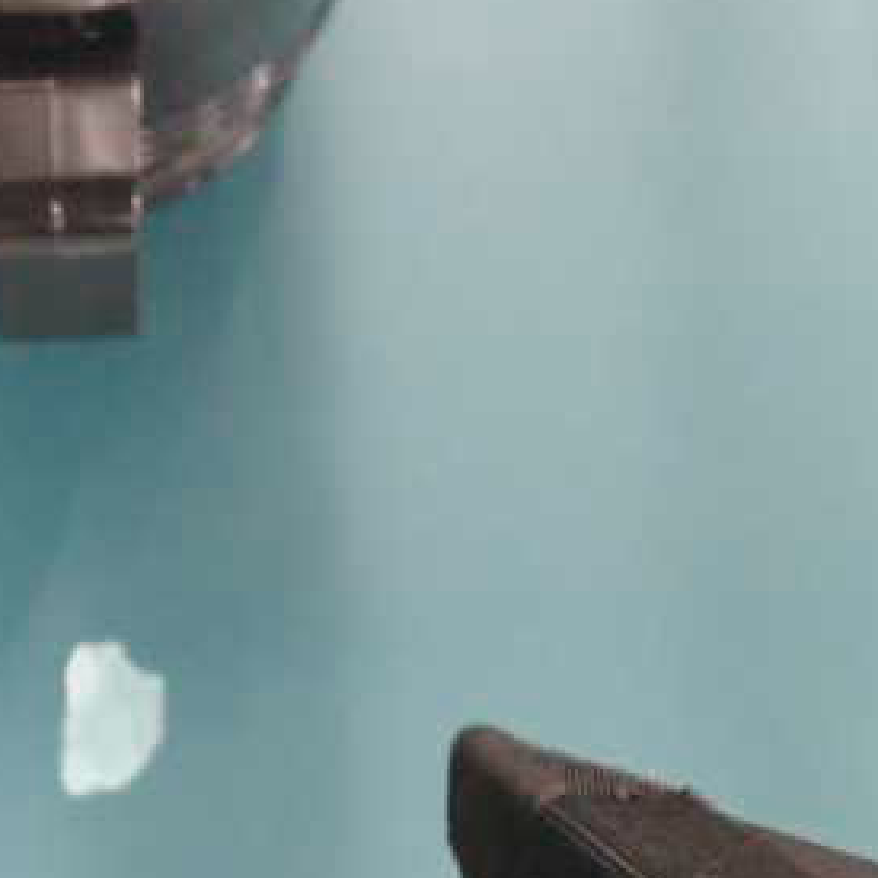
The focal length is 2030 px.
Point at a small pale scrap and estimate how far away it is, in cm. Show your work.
Pixel: (113, 723)
Edges: (113, 643), (113, 790)
Apparent size = 790 - 643 = 147 px
Actual size: about 1.8 cm
Distance from the camera = focal length * actual size / apparent size = 2030 * 1.8 / 147 = 24.9 cm
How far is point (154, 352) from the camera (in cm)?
24.7
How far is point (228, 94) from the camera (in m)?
0.22
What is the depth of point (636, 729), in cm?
24.3
